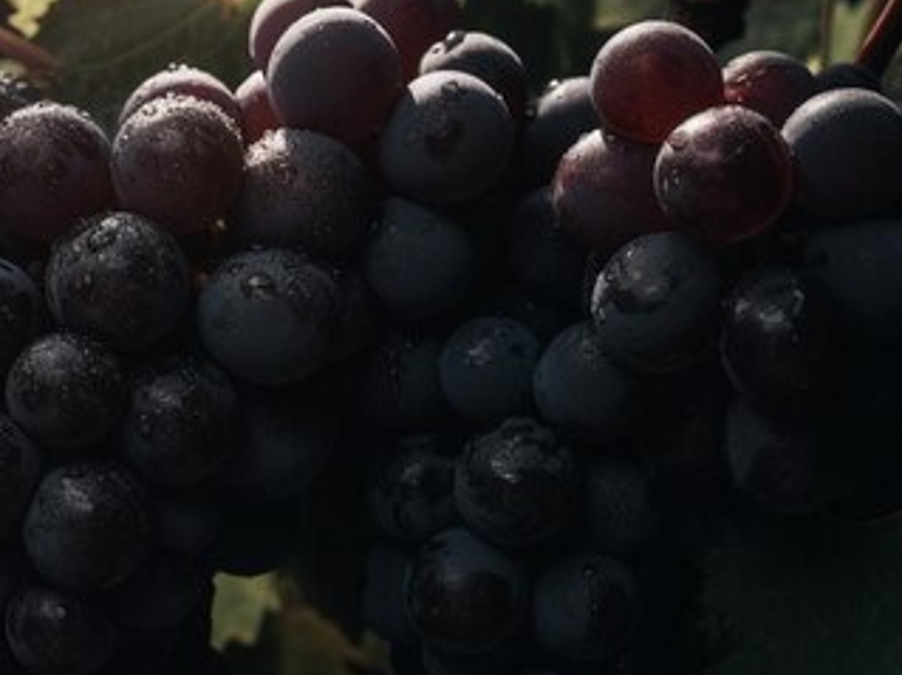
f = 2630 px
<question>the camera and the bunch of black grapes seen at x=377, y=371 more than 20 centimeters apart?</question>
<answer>yes</answer>
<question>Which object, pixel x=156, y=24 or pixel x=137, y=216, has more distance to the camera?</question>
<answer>pixel x=156, y=24</answer>
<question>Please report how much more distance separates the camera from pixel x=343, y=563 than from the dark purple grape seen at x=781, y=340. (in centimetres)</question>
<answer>6.7 centimeters</answer>
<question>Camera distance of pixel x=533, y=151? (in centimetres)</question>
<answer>33.4 centimeters</answer>
